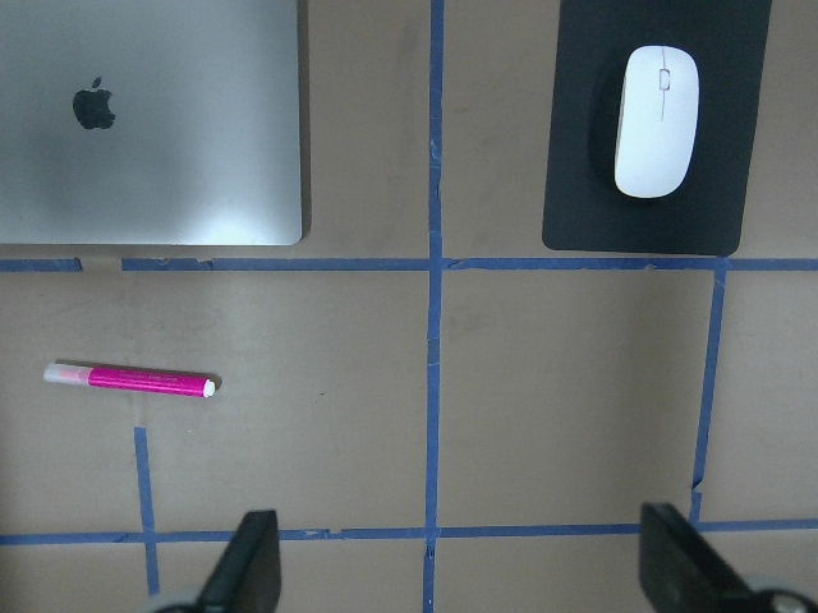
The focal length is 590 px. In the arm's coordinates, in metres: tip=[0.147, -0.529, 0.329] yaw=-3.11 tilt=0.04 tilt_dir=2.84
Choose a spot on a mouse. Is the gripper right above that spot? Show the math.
Mouse: at (660, 88)
Where the gripper would land: (412, 326)
Error right in the picture ≈ 0.190 m
Error up in the picture ≈ 0.180 m
Picture right, in the arm's axes = (cos(yaw), sin(yaw)) = (cos(-3.11), sin(-3.11)) = (-1.000, -0.032)
Picture up, in the arm's axes = (-sin(yaw), cos(yaw)) = (0.032, -1.000)
Move = error right · picture right + error up · picture up = 0.190 · (-1.000, -0.032) + 0.180 · (0.032, -1.000) = (-0.184, -0.186) m
Target = tip + move = (0.147, -0.529) + (-0.184, -0.186) = (-0.037, -0.715) m
Length of the move = √((-0.184)² + (-0.186)²) = 0.262 m
Lined up (within 0.02 m)? 0.262 ≥ 0.02, so no
